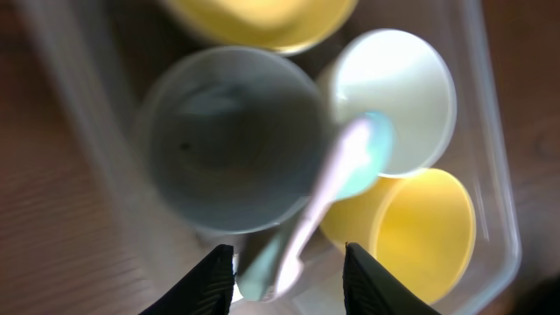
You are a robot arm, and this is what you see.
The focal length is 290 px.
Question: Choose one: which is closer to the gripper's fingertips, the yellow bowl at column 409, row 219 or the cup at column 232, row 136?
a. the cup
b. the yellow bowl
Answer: a

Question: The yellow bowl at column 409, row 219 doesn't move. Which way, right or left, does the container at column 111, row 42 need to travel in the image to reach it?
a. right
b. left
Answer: a

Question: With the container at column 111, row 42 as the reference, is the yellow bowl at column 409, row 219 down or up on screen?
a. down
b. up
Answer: a

